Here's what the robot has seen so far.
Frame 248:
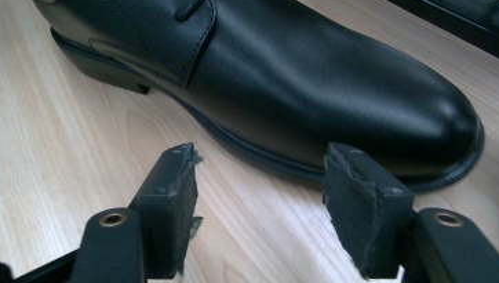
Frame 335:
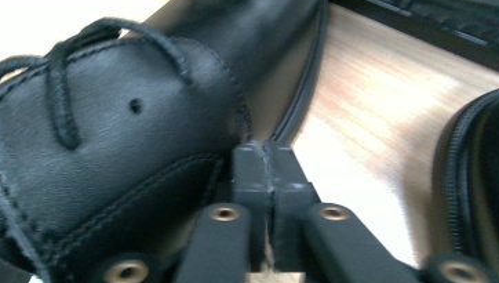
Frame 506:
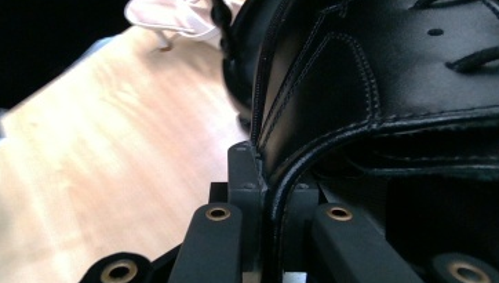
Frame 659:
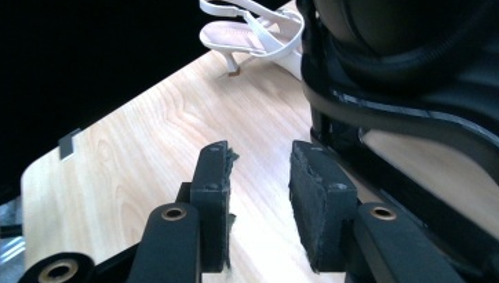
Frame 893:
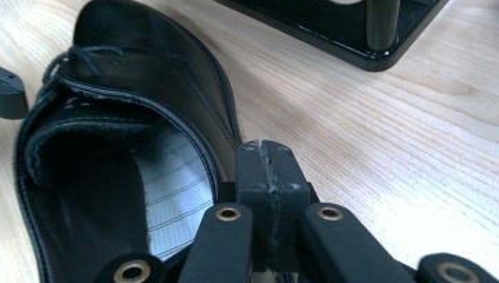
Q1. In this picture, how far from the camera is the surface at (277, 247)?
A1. 0.083 m

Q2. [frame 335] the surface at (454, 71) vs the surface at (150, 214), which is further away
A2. the surface at (454, 71)

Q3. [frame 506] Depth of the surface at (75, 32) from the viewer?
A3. 0.497 m

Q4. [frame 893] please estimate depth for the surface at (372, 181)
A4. 0.161 m

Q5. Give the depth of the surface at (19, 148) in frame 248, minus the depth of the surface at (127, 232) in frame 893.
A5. 0.030 m

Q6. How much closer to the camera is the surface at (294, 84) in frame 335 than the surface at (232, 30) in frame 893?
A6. 0.101 m

